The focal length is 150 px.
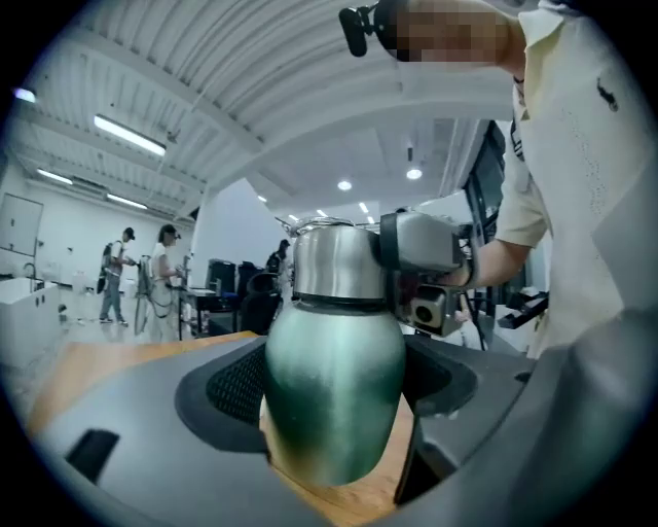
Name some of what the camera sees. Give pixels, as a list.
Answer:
- lid (333, 262)

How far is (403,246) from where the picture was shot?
6.9 cm

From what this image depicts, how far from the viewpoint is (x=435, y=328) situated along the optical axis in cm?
10.9

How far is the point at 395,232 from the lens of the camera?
0.070 metres
